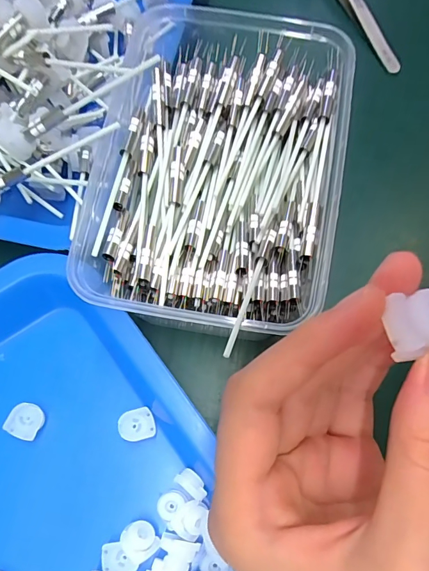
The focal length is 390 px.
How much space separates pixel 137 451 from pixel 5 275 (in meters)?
0.117

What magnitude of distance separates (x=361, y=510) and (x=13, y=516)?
0.181 m

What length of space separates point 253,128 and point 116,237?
0.308 ft

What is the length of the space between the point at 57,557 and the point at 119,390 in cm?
9.2

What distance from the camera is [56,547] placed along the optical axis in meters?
0.179

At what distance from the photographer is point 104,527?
0.602ft

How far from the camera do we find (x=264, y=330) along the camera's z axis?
166 mm

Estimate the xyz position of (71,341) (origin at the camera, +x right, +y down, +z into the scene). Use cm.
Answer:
(-8.1, 3.7, 22.8)

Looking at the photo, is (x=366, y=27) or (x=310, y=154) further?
(x=366, y=27)

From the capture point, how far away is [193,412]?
184mm

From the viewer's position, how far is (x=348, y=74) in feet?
0.739

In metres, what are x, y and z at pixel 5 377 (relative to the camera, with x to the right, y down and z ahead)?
(-0.119, 0.058, 0.225)

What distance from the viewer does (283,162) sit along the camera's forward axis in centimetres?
22.6

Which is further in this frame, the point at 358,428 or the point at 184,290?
the point at 184,290

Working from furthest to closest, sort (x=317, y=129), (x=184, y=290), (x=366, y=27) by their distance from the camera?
(x=366, y=27)
(x=317, y=129)
(x=184, y=290)

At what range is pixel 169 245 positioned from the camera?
0.205 metres

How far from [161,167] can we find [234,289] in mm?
74

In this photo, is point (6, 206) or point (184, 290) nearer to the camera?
point (184, 290)

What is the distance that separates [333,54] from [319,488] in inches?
8.52

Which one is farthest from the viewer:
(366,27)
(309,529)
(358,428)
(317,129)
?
(366,27)

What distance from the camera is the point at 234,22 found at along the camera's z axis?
0.243 metres

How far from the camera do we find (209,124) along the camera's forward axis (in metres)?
0.235

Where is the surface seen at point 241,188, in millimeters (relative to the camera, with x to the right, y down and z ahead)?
(15, -44, 222)
